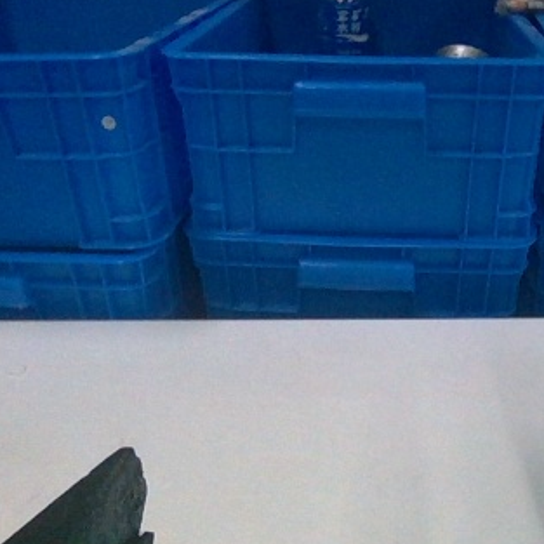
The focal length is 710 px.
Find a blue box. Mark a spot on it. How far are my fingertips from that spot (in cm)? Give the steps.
Where the fingertips would meet: pixel (437, 458), depth ≈ 10.0 cm
Blue box: pixel (397, 143), depth ≈ 57.4 cm
Forward = object depth − fingertip depth = 57.4 − 10.0 = 47.4 cm
Right of the fingertips ≈ 0.8 cm
Down from the fingertips ≈ -15.1 cm
Distance = √(forward² + right² + down²) = √(47.4² + 0.8² + (-15.1)²) = 49.8 cm
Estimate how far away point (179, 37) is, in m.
0.594
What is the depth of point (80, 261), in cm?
57.7
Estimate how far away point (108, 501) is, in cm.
9.0
